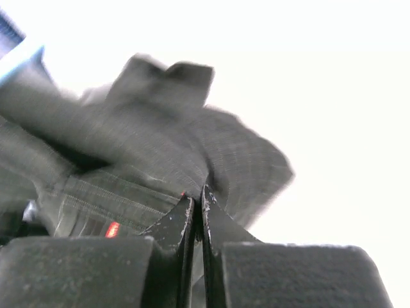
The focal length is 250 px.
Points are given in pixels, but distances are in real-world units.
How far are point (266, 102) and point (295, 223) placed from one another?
6.30 inches

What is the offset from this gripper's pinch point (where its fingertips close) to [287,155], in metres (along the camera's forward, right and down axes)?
(0.143, 0.099, -0.021)

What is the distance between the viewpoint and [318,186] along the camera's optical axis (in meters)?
0.261

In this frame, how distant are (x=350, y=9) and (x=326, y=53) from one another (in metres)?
0.067

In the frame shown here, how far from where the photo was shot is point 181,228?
0.281 feet

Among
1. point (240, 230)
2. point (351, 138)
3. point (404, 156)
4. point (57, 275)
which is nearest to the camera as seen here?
point (57, 275)

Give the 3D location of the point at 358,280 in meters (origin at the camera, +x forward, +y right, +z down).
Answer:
(0.031, 0.019, 0.015)

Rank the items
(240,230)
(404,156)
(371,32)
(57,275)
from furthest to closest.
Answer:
1. (371,32)
2. (404,156)
3. (240,230)
4. (57,275)

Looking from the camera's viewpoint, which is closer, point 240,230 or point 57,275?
point 57,275

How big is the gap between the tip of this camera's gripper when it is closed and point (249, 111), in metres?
0.221

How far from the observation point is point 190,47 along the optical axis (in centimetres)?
45.2

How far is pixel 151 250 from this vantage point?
33 mm

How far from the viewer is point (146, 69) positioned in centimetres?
37.1

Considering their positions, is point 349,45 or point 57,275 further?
point 349,45

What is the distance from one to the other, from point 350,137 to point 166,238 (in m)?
0.252

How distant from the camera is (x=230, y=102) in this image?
1.212ft

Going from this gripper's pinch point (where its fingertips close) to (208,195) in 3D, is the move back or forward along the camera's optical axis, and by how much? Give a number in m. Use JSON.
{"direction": "back", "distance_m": 0.023}

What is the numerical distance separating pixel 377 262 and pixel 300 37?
11.29 inches

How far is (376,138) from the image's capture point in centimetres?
24.7

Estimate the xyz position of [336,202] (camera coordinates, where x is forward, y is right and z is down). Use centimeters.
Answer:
(24.7, 13.0, 4.6)

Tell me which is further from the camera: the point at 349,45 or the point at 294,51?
the point at 294,51

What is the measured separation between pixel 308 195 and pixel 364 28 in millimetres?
214

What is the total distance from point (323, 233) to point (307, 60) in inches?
8.55

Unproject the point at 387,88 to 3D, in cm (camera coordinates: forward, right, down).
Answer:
(25.9, 19.0, -7.0)

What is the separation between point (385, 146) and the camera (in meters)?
0.241

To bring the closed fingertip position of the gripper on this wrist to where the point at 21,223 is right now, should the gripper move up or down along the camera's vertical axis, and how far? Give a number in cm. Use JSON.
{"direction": "down", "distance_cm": 9.2}

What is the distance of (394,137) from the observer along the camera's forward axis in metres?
0.240
